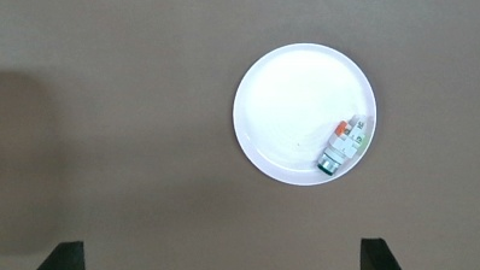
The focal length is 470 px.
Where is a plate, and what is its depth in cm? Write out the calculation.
Pixel: (303, 88)
Opposite edges: (233, 114), (376, 114)
Size in pixels = 376 - 233 = 143 px
Actual size: about 18.5 cm
Depth = focal length * actual size / size in pixels = 470 * 18.5 / 143 = 60.8 cm
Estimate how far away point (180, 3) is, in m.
0.62
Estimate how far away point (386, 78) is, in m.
0.61
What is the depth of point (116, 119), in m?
0.63
